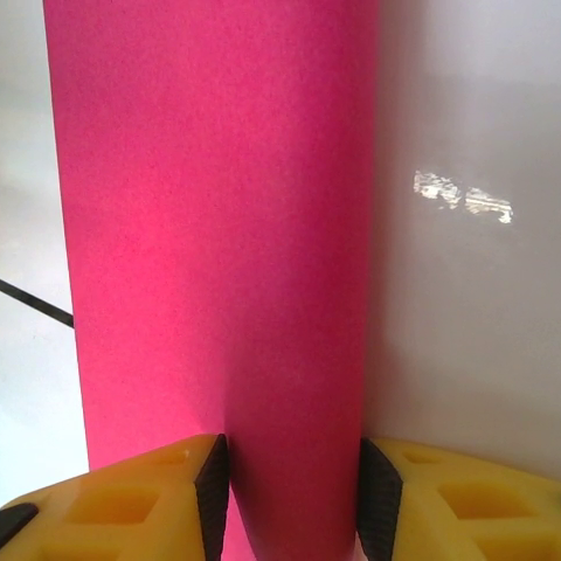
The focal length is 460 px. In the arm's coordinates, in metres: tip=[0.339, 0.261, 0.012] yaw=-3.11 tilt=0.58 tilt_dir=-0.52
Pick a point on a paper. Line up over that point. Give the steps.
Paper: pixel (219, 234)
Going straight down, the gripper lands at: (298, 455)
Gap right in the image ≈ -0.010 m
Gap up in the image ≈ 0.045 m
Image right, in the arm's axes = (cos(yaw), sin(yaw)) = (cos(-3.11), sin(-3.11)) = (-1.000, -0.032)
Image up, in the arm's axes = (-sin(yaw), cos(yaw)) = (0.032, -1.000)
Move = gap right × image right + gap up × image up = -0.010 × (-1.000, -0.032) + 0.045 × (0.032, -1.000) = (0.011, -0.045) m
Goal = tip + move = (0.339, 0.261) + (0.011, -0.045) = (0.350, 0.216) m
Distance to move = √(0.011² + (-0.045)²) = 0.046 m
Already lined up (within 0.02 m)? 0.046 ≥ 0.02, so no
